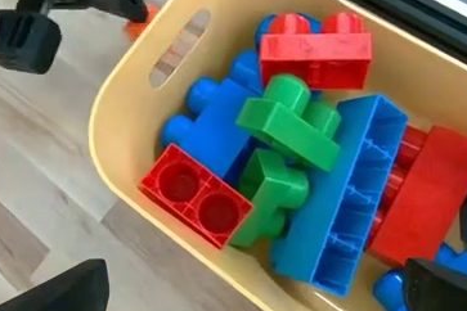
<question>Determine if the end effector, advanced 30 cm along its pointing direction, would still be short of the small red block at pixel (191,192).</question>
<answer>no</answer>
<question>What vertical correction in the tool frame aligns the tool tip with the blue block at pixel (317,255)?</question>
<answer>In the end effector's frame, the vertical correction needed to align with the blue block at pixel (317,255) is 61 mm down.</answer>
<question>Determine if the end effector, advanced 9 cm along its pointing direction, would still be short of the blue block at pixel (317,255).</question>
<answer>yes</answer>
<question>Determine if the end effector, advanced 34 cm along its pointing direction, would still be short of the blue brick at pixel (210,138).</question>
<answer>no</answer>
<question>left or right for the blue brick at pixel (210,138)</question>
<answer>Left.</answer>
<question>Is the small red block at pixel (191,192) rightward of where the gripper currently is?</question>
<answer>no</answer>
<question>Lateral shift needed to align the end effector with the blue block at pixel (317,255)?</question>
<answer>Roughly 47 mm to the right.</answer>
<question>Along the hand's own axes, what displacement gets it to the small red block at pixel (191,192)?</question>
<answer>Move the gripper 29 mm to the left, 29 mm down and 151 mm forward.</answer>
